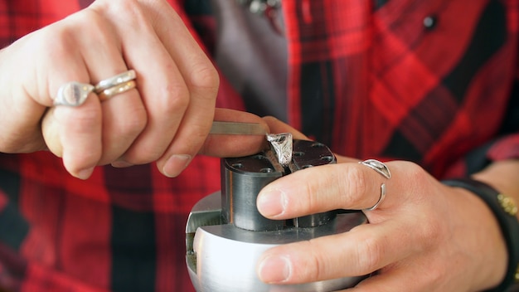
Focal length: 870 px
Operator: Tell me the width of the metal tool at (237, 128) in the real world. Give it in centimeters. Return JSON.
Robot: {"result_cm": 0.6}
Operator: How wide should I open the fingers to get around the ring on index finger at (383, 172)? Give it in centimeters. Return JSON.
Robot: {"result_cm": 2.1}
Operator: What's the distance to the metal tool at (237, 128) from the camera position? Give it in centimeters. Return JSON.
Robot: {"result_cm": 38.5}
